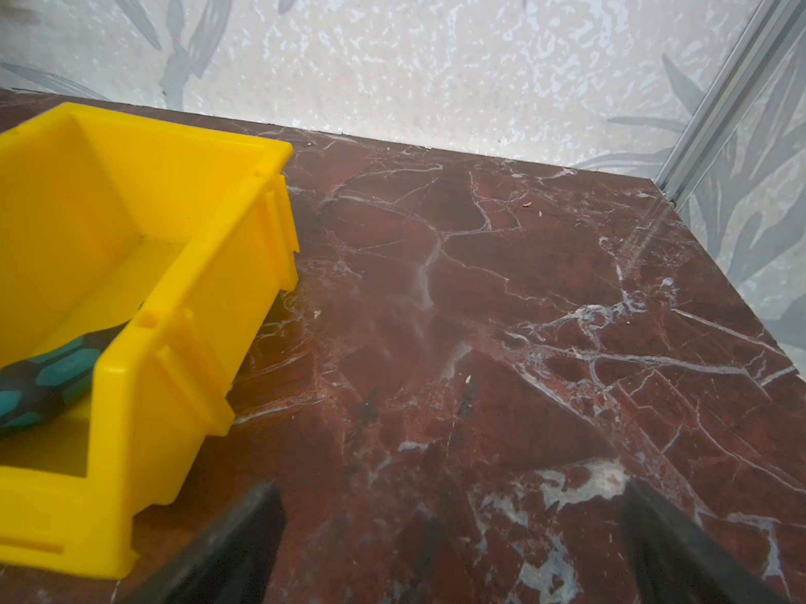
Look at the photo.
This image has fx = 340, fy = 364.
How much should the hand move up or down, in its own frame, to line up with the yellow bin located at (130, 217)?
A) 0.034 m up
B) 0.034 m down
A) 0.034 m up
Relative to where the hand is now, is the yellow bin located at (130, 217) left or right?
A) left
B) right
A) left
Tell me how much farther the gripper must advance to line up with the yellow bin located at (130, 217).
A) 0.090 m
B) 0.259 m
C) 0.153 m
C) 0.153 m
